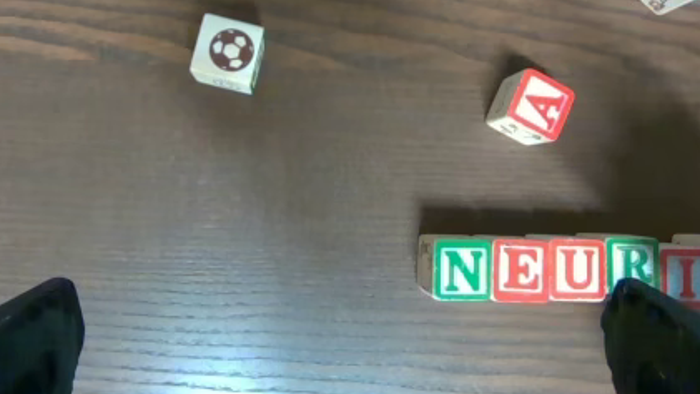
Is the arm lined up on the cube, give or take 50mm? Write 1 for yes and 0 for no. 0
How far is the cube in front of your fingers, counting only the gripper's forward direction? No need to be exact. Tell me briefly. Approx. 182mm.
